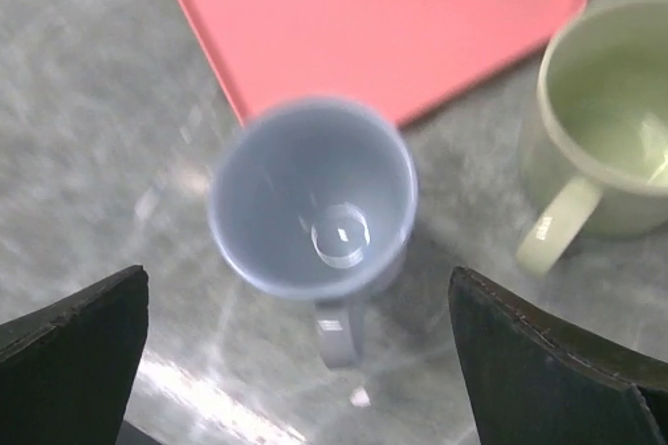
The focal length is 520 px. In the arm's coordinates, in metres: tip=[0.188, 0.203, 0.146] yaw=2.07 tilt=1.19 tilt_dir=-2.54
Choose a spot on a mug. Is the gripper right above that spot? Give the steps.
Mug: at (313, 197)
Going straight down, the gripper lands at: (340, 306)
Offset right in the picture ≈ -0.023 m
Offset up in the picture ≈ 0.062 m
Picture right, in the arm's axes = (cos(yaw), sin(yaw)) = (cos(2.07), sin(2.07)) = (-0.479, 0.878)
Picture up, in the arm's axes = (-sin(yaw), cos(yaw)) = (-0.878, -0.479)
Move = offset right × picture right + offset up × picture up = -0.023 × (-0.479, 0.878) + 0.062 × (-0.878, -0.479) = (-0.043, -0.050) m
Goal = tip + move = (0.188, 0.203) + (-0.043, -0.050) = (0.145, 0.153) m
Length of the move = √((-0.043)² + (-0.050)²) = 0.066 m
Lined up (within 0.02 m)? 0.066 ≥ 0.02, so no
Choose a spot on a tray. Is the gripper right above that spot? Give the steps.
Tray: at (381, 3)
Going straight down, the gripper lands at: (340, 306)
Offset right in the picture ≈ 0.012 m
Offset up in the picture ≈ 0.205 m
Picture right, in the arm's axes = (cos(yaw), sin(yaw)) = (cos(2.07), sin(2.07)) = (-0.479, 0.878)
Picture up, in the arm's axes = (-sin(yaw), cos(yaw)) = (-0.878, -0.479)
Move = offset right × picture right + offset up × picture up = 0.012 × (-0.479, 0.878) + 0.205 × (-0.878, -0.479) = (-0.186, -0.088) m
Goal = tip + move = (0.188, 0.203) + (-0.186, -0.088) = (0.002, 0.115) m
Length of the move = √((-0.186)² + (-0.088)²) = 0.206 m
Lined up (within 0.02 m)? 0.206 ≥ 0.02, so no
